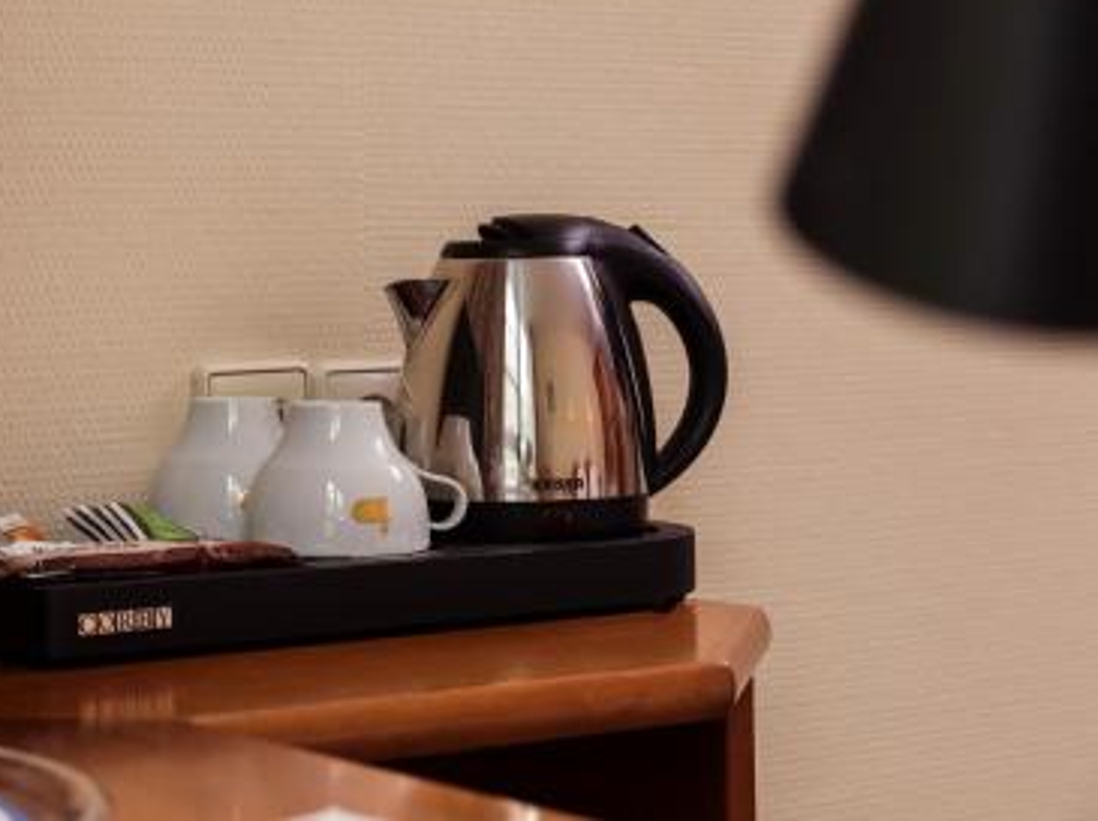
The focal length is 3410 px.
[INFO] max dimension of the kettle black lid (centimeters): 10
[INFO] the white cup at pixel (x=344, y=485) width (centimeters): 12
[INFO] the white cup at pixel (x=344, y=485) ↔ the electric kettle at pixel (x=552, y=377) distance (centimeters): 15
